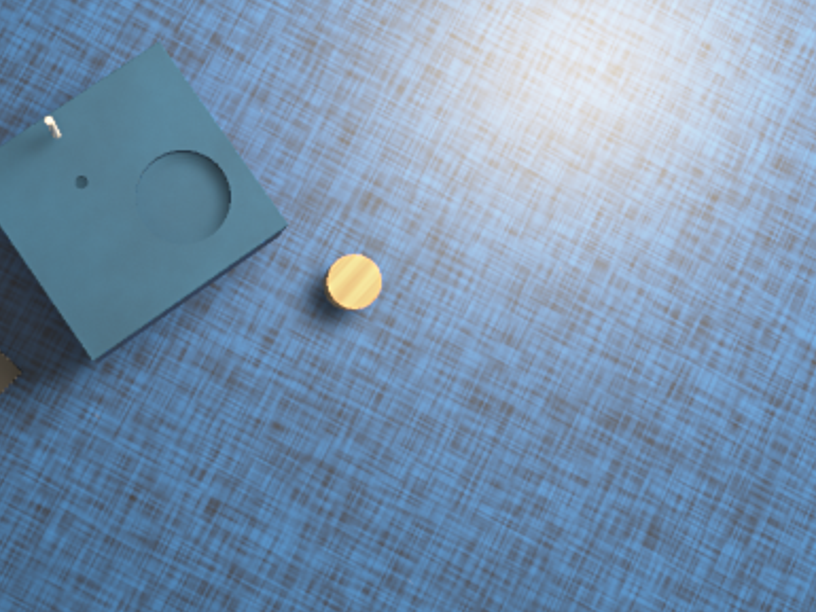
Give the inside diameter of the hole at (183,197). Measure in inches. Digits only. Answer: 2.1
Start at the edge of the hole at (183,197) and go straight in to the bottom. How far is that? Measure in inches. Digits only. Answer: 0.3
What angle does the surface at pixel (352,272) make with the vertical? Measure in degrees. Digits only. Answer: 90
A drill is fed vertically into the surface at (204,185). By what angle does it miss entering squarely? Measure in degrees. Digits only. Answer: 0
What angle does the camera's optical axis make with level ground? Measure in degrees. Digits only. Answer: 80
